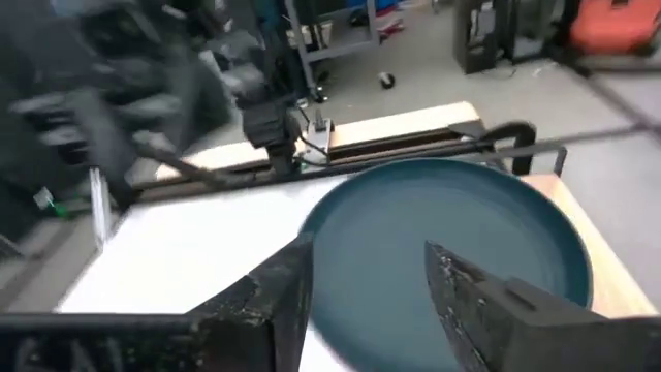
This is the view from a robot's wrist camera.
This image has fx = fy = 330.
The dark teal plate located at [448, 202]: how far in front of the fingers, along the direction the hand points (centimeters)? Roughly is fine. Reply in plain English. The remaining forward travel before the fingers are even with the dark teal plate located at [448, 202] is 18 cm.
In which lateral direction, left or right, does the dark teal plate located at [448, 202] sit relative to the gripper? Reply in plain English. For alignment with the dark teal plate located at [448, 202], the direction of travel is right.
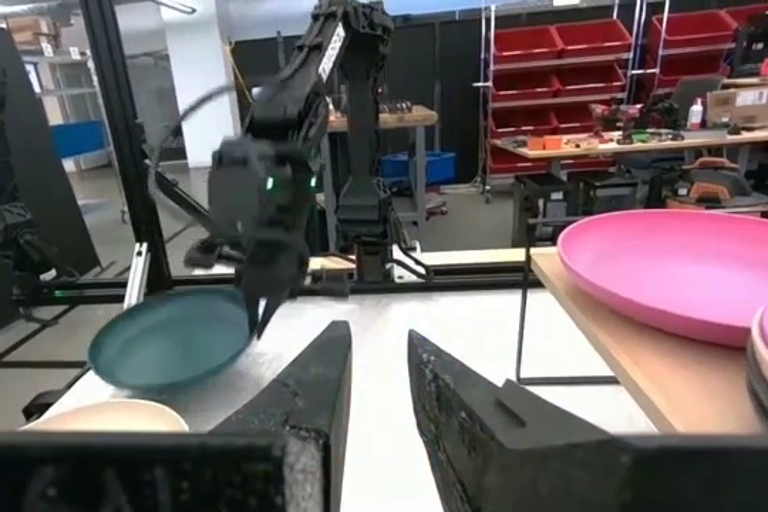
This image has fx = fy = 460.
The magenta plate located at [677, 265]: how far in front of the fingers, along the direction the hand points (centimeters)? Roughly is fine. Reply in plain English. The remaining forward travel before the fingers are even with the magenta plate located at [677, 265] is 24 cm.
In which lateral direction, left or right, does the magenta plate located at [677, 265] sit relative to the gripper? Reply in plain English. For alignment with the magenta plate located at [677, 265], the direction of travel is right.
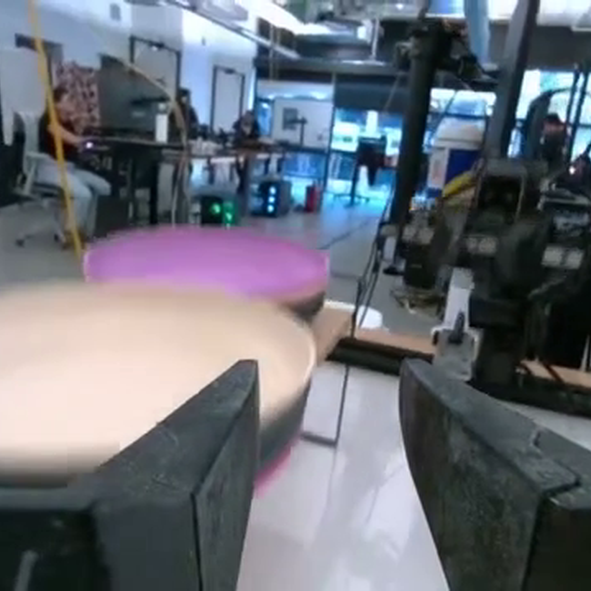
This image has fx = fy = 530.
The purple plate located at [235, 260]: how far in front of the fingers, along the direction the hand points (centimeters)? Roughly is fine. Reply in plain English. The remaining forward travel before the fingers are even with the purple plate located at [235, 260] is 36 cm.
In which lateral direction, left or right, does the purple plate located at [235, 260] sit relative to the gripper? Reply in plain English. For alignment with the purple plate located at [235, 260], the direction of travel is left.
